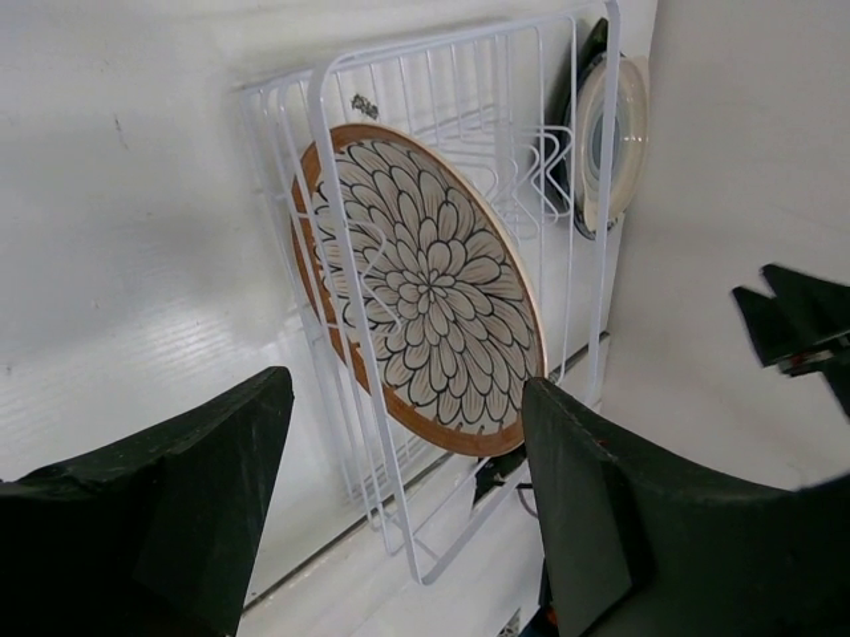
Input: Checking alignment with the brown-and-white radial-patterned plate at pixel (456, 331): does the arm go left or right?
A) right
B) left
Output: A)
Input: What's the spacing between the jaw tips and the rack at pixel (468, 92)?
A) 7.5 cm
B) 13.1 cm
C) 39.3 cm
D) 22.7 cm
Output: C)
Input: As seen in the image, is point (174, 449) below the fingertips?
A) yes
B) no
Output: A)
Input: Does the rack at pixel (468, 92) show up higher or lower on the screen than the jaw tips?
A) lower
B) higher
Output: B)
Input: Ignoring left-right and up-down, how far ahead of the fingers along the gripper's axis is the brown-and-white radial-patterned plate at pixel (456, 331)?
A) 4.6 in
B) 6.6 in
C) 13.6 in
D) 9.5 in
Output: A)
